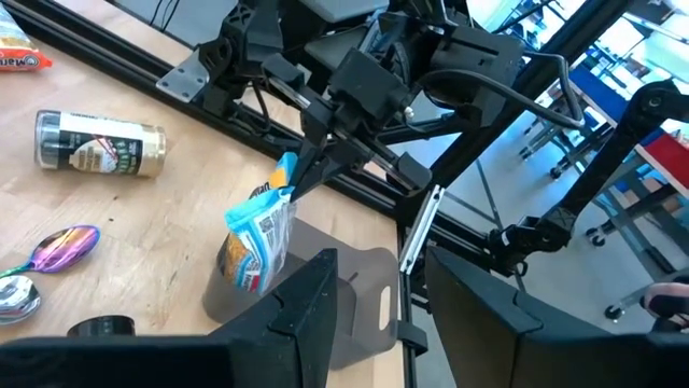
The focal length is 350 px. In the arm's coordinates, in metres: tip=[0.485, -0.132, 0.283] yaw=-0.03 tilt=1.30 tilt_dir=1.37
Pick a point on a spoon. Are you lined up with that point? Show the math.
Spoon: at (68, 244)
Spot straight below the gripper: below the picture
Error right in the picture ~ -0.142 m
Error up in the picture ~ 0.138 m
Picture right, in the arm's axes = (cos(yaw), sin(yaw)) = (cos(-0.03), sin(-0.03)) = (1.000, -0.030)
Picture up, in the arm's axes = (-sin(yaw), cos(yaw)) = (0.030, 1.000)
Move = error right * picture right + error up * picture up = -0.142 * (1.000, -0.030) + 0.138 * (0.030, 1.000) = (-0.138, 0.142) m
New position = tip + move = (0.485, -0.132) + (-0.138, 0.142) = (0.347, 0.010) m
Distance to move = sqrt((-0.138)**2 + 0.142**2) = 0.198 m
Lined up (within 0.02 m)? 0.198 >= 0.02, so no
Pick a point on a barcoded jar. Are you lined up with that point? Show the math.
Barcoded jar: at (87, 143)
Spot straight below the gripper: below the picture
Error right in the picture ~ -0.181 m
Error up in the picture ~ 0.229 m
Picture right, in the arm's axes = (cos(yaw), sin(yaw)) = (cos(-0.03), sin(-0.03)) = (1.000, -0.030)
Picture up, in the arm's axes = (-sin(yaw), cos(yaw)) = (0.030, 1.000)
Move = error right * picture right + error up * picture up = -0.181 * (1.000, -0.030) + 0.229 * (0.030, 1.000) = (-0.174, 0.234) m
New position = tip + move = (0.485, -0.132) + (-0.174, 0.234) = (0.311, 0.102) m
Distance to move = sqrt((-0.174)**2 + 0.234**2) = 0.292 m
Lined up (within 0.02 m)? 0.292 >= 0.02, so no
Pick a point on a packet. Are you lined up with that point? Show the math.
Packet: at (259, 219)
Spot straight below the gripper: below the picture
Error right in the picture ~ -0.012 m
Error up in the picture ~ 0.133 m
Picture right, in the arm's axes = (cos(yaw), sin(yaw)) = (cos(-0.03), sin(-0.03)) = (1.000, -0.030)
Picture up, in the arm's axes = (-sin(yaw), cos(yaw)) = (0.030, 1.000)
Move = error right * picture right + error up * picture up = -0.012 * (1.000, -0.030) + 0.133 * (0.030, 1.000) = (-0.008, 0.133) m
New position = tip + move = (0.485, -0.132) + (-0.008, 0.133) = (0.477, 0.001) m
Distance to move = sqrt((-0.008)**2 + 0.133**2) = 0.133 m
Lined up (within 0.02 m)? 0.133 >= 0.02, so no
